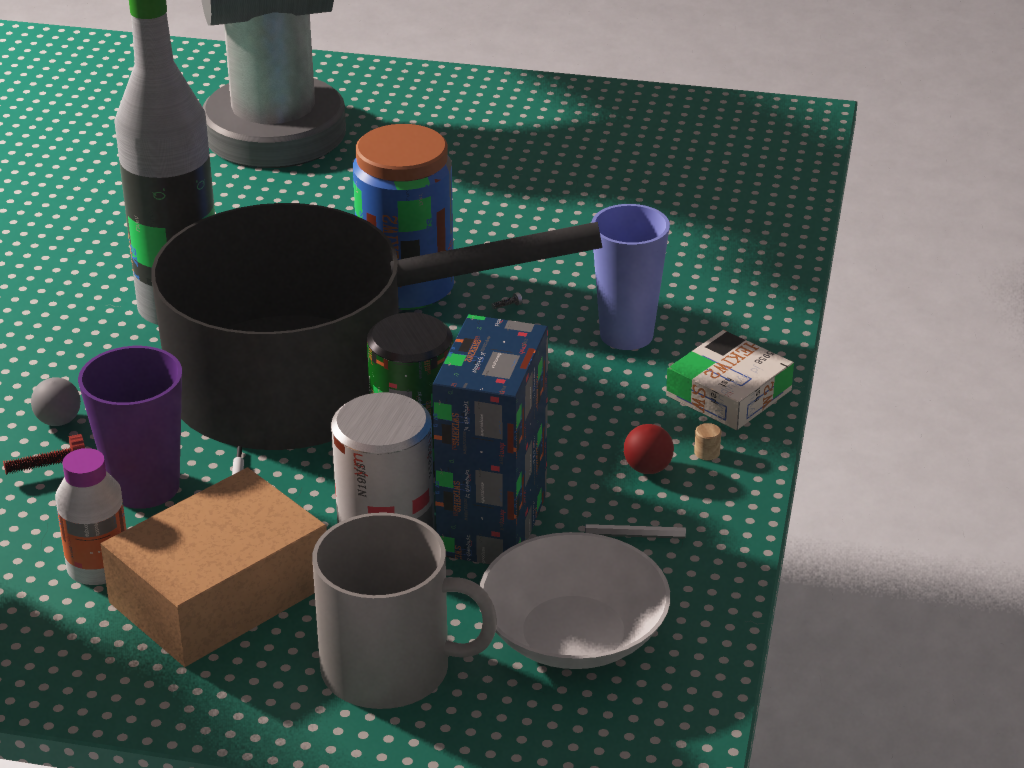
> What's the real length of the cup at pixel [629, 273], longest dimension? No need to be exact. Spell it out.
Twelve centimetres
> How much is the width of the cup at pixel [629, 273]? No need to be exact. Spell it out.
Five centimetres
